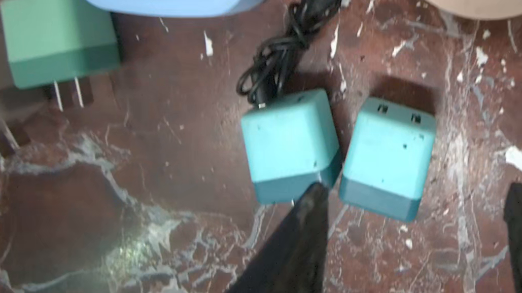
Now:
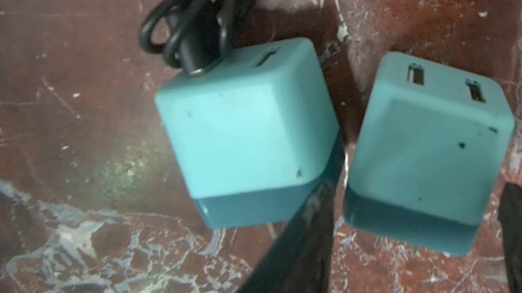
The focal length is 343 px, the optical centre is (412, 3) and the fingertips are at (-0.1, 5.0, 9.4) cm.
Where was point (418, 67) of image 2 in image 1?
[385, 105]
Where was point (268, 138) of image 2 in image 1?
[300, 143]
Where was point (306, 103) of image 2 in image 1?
[321, 123]
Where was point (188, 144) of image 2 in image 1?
[256, 146]
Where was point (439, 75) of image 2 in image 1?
[396, 109]
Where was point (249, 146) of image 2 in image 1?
[289, 148]
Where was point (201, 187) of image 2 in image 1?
[259, 174]
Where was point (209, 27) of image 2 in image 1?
[272, 81]
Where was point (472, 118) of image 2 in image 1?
[412, 132]
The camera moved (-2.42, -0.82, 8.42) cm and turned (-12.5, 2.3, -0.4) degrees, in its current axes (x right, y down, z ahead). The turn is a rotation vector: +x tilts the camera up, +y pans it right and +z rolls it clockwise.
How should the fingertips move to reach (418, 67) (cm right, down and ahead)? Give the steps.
Match in image 1: (385, 105)
Lens distortion: small
Corrected for the turn = (385, 105) rotated by (12.5, -2.3, 0.4) degrees = (372, 27)
Disparity in x = 372 - 418 = -46 px
Pixels from centre = 372 - 412 = -40 px
Depth = (focal length · move right - pixels from centre · move ahead) / disparity = (343 · (-2.42) - (-40) · 8.42) / (-46) = (-830.06 - (-336.8)) / (-46) = -493.26 / (-46) = 10.7 cm
Right of the camera = (x - centre x) · depth / focal length = (418 - 412) · 10.7 / 343 = 0.2 cm
Down from the camera = (y - centre y) · depth / focal length = (67 - 3) · 10.7 / 343 = 2.0 cm
Offset = (right, down, depth) - fingertips = (0.2, 2.0, 10.7) - (-0.1, 5.0, 9.4) = (0.3, -3.0, 1.3) cm
Between the fingers? no
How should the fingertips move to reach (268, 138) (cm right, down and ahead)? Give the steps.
Match in image 1: (300, 143)
Lens distortion: small
Corrected for the turn = (300, 143) rotated by (12.5, -2.3, 0.4) degrees = (291, 62)
Disparity in y = 62 - 138 = -76 px
Pixels from centre = 62 - 3 = 59 px
Depth = (focal length · move down - pixels from centre · move ahead) / disparity = (343 · (-0.82) - 59 · 8.42) / (-76) = (-281.26 - 496.78) / (-76) = -778.04 / (-76) = 10.2 cm
Right of the camera ≈ -4.3 cm
Down from the camera ≈ 3.8 cm
Offset = (right, down, depth) - fingertips = (-4.3, 3.8, 10.2) - (-0.1, 5.0, 9.4) = (-4.2, -1.2, 0.8) cm
Between the fingers? maybe
